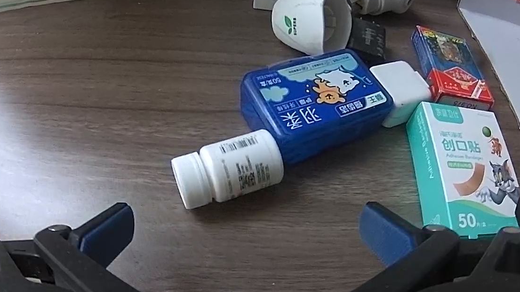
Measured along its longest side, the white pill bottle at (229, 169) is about 0.056 meters.
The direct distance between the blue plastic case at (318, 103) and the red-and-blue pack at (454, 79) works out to 0.139 meters.
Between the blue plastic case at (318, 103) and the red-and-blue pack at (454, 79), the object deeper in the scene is the red-and-blue pack.
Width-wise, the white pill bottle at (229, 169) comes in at 0.030 meters.
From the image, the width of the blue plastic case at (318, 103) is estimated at 0.061 meters.
